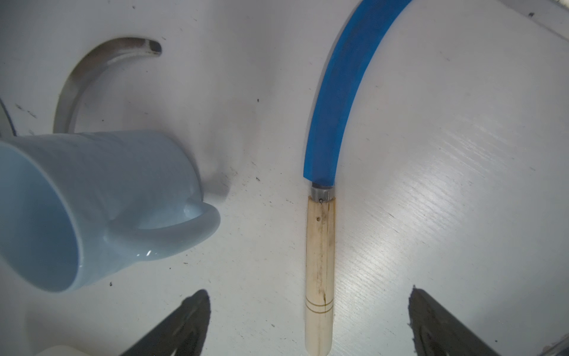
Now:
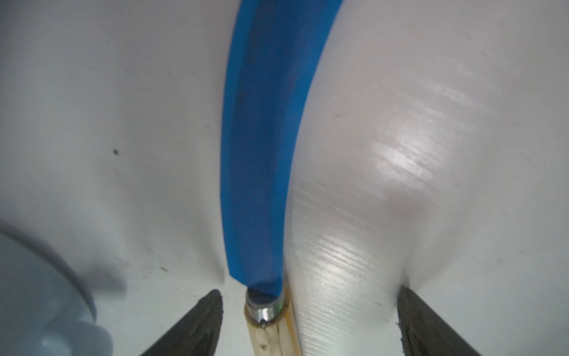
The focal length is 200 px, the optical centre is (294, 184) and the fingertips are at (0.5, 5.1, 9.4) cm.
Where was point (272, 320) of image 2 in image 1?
[326, 201]
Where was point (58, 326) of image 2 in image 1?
[193, 202]
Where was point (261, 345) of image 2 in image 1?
[316, 217]
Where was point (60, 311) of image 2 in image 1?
[192, 195]
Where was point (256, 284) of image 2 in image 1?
[318, 179]
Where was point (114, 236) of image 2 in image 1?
[234, 154]
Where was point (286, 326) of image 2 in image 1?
[331, 212]
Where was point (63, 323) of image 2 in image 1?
[195, 201]
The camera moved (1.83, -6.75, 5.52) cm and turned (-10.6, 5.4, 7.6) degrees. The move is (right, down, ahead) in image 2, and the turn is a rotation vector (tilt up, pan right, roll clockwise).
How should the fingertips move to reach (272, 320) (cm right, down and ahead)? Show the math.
Same point in image 1: (326, 201)
Lens distortion: small
Corrected for the turn = (326, 201) rotated by (10.6, -5.4, -7.6) degrees = (306, 161)
Parallax in y = 161 - 320 = -159 px
Pixels from centre = 161 - 184 = -23 px
Depth = (focal length × move down - pixels from centre × move ahead) / parallax = (200 × (-6.75) - (-23) × 5.52) / (-159) = (-1350 - (-126.96)) / (-159) = -1223.04 / (-159) = 7.7 cm
Right of the camera ≈ -0.8 cm
Down from the camera ≈ 4.9 cm
Offset = (right, down, depth) - fingertips = (-0.8, 4.9, 7.7) - (0.5, 5.1, 9.4) = (-1.3, -0.2, -1.7) cm
If I closed now, would that point be between the fingertips? yes
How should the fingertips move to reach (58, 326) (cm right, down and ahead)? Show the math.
Same point in image 1: (193, 202)
Lens distortion: small
Corrected for the turn = (193, 202) rotated by (10.6, -5.4, -7.6) degrees = (170, 180)
Parallax in y = 180 - 326 = -146 px
Pixels from centre = 180 - 184 = -4 px
Depth = (focal length × move down - pixels from centre × move ahead) / parallax = (200 × (-6.75) - (-4) × 5.52) / (-146) = (-1350 - (-22.08)) / (-146) = -1327.92 / (-146) = 9.1 cm
Right of the camera ≈ -10.8 cm
Down from the camera ≈ 6.0 cm
Offset = (right, down, depth) - fingertips = (-10.8, 6.0, 9.1) - (0.5, 5.1, 9.4) = (-11.3, 0.9, -0.3) cm
If I closed now, would that point be between the fingertips? no
